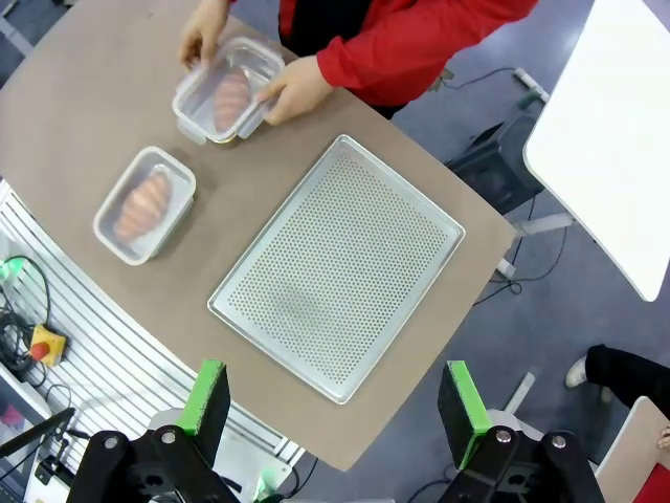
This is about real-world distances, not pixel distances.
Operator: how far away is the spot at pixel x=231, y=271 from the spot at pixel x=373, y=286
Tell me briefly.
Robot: I'd say 25.4 cm.
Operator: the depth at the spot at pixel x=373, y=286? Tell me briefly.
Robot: Approximately 68.6 cm.
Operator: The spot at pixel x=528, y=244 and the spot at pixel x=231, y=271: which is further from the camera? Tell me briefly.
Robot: Farther: the spot at pixel x=528, y=244
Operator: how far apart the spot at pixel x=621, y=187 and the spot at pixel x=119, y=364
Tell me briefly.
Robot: ~131.7 cm
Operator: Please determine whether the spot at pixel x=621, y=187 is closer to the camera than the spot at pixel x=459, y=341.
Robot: Yes
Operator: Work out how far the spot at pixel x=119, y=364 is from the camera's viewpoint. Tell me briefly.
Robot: It's roughly 74.8 cm from the lens.
